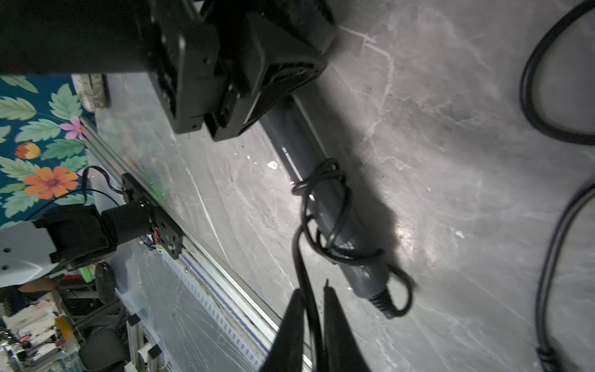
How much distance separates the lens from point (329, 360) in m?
0.064

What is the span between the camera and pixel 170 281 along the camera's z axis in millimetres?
459

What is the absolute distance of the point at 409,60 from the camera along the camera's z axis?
145mm

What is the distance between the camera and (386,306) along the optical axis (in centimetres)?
16.5

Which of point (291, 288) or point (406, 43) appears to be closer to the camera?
point (406, 43)

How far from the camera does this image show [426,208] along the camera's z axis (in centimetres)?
16.2

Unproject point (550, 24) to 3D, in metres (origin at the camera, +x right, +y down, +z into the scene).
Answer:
(0.128, -0.077, 0.109)

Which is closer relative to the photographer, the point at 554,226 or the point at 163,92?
the point at 163,92

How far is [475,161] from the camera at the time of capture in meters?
0.139

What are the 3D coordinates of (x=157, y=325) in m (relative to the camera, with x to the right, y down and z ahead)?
(-0.423, 0.379, 0.586)

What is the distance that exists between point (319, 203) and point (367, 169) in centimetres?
5.5

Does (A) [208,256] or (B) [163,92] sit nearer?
(B) [163,92]

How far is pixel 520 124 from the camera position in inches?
4.88

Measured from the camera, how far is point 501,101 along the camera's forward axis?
12.6 cm

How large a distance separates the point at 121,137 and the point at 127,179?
3.14 inches

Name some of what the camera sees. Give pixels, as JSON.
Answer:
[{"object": "black cord", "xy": [305, 211]}]

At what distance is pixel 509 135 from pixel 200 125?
18.4 centimetres

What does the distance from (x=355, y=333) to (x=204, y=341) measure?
38.5cm
